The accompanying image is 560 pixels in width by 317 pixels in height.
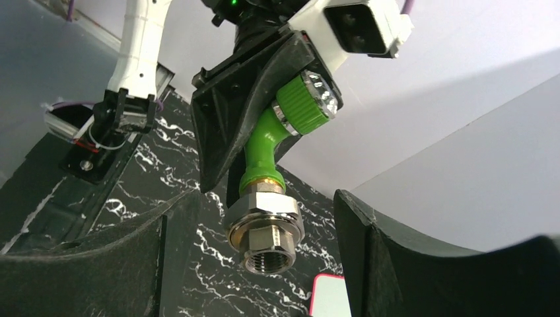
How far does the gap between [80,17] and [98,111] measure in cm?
36.6

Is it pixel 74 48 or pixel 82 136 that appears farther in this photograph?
pixel 74 48

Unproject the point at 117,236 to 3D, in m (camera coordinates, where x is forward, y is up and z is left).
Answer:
(0.084, -0.022, 0.048)

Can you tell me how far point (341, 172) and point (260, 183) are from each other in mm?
910

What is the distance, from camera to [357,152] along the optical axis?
3.178 ft

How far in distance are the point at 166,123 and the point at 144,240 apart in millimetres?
667

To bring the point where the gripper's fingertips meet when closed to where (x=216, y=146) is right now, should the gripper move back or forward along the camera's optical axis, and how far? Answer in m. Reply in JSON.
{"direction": "forward", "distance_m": 0.056}

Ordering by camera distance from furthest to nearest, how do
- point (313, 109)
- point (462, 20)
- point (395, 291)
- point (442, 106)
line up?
point (442, 106)
point (462, 20)
point (313, 109)
point (395, 291)

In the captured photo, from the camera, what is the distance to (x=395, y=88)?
2.622ft

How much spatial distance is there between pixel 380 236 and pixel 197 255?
554 millimetres

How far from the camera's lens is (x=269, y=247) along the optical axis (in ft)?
0.419

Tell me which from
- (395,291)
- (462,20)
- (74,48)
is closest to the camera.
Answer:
(395,291)

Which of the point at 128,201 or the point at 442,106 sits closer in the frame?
the point at 128,201

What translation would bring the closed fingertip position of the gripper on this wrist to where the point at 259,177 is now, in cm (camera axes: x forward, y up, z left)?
(1.4, 0.8, 0.4)

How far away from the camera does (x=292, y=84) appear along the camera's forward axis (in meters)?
0.187

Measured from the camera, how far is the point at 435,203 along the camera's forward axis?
82.5cm

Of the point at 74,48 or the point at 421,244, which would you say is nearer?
the point at 421,244

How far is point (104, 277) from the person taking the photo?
67 millimetres

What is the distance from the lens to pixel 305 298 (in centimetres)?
72.2

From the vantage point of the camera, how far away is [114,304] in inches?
2.81

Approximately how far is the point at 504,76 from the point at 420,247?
93.4 centimetres

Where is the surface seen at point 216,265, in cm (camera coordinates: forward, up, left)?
(59.3, -21.5, 13.4)

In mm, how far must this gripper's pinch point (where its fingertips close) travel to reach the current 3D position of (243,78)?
100

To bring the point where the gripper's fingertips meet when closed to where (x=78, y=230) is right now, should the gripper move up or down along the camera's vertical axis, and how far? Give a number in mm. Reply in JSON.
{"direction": "down", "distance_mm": 92}

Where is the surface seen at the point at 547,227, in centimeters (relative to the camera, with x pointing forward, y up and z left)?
(61.5, -14.3, -57.9)

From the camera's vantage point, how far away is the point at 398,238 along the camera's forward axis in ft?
0.262

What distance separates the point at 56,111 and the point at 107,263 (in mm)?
599
